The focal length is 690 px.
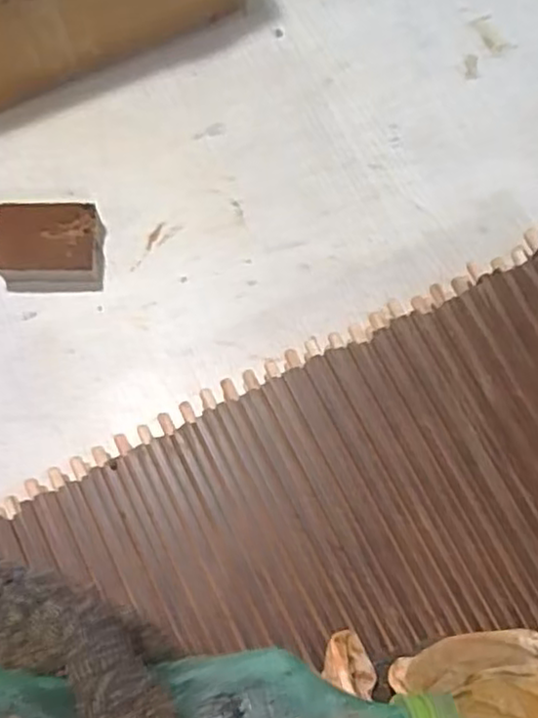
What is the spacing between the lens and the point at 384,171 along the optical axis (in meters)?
0.560

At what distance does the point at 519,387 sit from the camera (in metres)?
0.431

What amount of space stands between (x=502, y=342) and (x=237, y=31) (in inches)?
13.45

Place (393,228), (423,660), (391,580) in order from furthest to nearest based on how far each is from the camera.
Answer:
(393,228) → (391,580) → (423,660)

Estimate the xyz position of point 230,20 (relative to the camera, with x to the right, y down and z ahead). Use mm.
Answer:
(-29, -259, 608)

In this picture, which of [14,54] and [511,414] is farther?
[14,54]

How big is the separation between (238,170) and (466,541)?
1.080ft

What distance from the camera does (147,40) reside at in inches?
23.59

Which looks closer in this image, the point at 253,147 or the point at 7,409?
the point at 7,409

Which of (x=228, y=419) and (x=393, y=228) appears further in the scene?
(x=393, y=228)

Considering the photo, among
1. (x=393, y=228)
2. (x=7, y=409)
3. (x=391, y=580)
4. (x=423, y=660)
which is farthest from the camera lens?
(x=393, y=228)

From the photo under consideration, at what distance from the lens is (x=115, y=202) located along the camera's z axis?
0.545 m

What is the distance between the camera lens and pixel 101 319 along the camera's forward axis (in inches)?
20.17

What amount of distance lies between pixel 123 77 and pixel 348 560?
0.424 metres

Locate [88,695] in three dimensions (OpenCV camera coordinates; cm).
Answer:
(-6.7, 12.4, 23.5)

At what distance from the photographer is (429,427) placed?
1.376ft

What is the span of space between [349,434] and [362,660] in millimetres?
155

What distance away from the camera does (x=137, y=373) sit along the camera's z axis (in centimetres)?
49.3

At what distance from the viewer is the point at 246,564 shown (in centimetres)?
39.5

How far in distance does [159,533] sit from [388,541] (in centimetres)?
13.7

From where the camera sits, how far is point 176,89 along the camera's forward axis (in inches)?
23.21

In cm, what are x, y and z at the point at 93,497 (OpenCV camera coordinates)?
(-10.6, 8.6, 40.8)

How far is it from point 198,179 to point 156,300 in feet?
0.335
